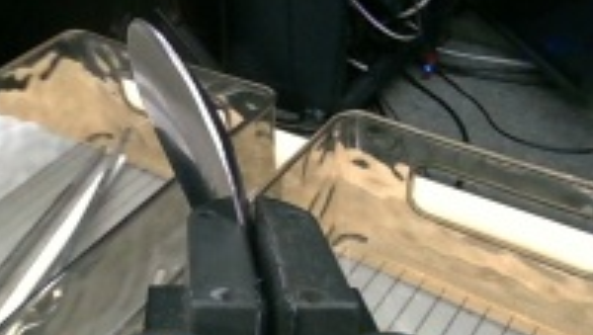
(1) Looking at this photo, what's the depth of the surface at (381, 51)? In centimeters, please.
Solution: It's 154.9 cm away.
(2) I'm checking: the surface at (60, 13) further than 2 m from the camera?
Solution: Nope
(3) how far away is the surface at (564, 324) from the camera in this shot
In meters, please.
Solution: 0.287 m, roughly.
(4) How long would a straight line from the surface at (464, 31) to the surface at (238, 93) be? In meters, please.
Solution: They're about 1.615 m apart.
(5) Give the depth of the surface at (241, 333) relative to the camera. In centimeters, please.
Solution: The surface at (241, 333) sits about 7.5 cm away.
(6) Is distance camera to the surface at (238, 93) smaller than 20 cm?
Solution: Nope
